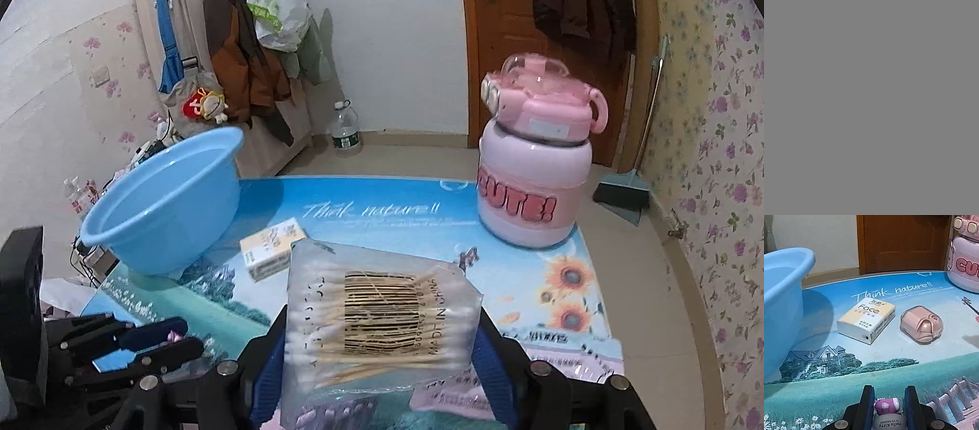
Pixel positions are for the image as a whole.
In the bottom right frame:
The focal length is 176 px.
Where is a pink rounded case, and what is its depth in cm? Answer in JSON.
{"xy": [922, 327], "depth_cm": 19.2}
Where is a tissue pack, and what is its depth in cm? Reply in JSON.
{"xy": [866, 319], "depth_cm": 19.8}
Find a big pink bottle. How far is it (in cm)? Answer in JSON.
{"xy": [976, 267], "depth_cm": 26.4}
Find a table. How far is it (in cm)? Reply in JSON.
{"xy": [833, 381], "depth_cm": 16.5}
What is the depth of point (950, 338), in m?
0.21
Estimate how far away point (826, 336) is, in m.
0.21
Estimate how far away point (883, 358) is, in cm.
18.7
